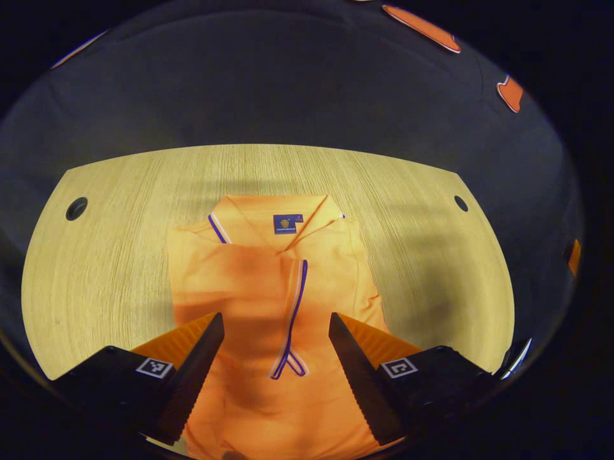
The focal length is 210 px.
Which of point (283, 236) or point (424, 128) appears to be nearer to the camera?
point (283, 236)

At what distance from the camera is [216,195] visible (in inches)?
11.01

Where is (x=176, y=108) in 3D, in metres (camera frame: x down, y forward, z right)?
(-0.235, 0.230, -0.203)

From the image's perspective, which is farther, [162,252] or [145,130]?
[145,130]

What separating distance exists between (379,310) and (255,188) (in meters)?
0.266

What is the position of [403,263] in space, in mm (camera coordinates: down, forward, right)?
(56, 284, 148)

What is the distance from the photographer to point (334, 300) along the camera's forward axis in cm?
22.2

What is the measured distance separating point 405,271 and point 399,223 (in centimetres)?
9.8

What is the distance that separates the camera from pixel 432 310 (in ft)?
0.825

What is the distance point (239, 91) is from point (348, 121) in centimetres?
20.5

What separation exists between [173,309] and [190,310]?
2.5 centimetres

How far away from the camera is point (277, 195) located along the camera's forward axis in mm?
294

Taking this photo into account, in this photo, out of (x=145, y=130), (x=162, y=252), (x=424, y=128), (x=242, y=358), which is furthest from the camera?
(x=424, y=128)

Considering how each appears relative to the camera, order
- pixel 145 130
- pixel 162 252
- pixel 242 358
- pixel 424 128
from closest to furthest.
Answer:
1. pixel 242 358
2. pixel 162 252
3. pixel 145 130
4. pixel 424 128

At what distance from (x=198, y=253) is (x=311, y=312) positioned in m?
0.153

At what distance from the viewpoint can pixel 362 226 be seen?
30.4 centimetres

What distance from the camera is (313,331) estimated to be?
0.645 feet

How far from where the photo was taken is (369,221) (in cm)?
31.4

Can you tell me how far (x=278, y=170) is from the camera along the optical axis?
0.337 m

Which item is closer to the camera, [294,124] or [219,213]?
[219,213]

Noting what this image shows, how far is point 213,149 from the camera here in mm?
335

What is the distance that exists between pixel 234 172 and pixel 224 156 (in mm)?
54

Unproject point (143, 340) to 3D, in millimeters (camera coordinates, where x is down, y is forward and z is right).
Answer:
(146, 143, -180)
